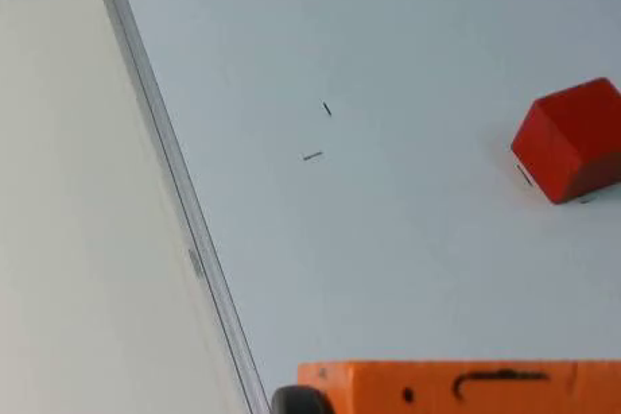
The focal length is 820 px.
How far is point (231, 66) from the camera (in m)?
0.60
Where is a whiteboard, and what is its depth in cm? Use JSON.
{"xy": [344, 66], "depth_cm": 59.3}
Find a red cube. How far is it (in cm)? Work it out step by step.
Pixel: (565, 144)
Edge pixels: (556, 94), (589, 191)
Apparent size = √((589 - 556)² + (191 - 94)²) = 102 px
Actual size ≈ 6.4 cm
Depth = focal length · actual size / apparent size = 820 · 6.4 / 102 = 51.5 cm
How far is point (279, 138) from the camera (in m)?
0.56
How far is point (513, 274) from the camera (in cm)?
49.5
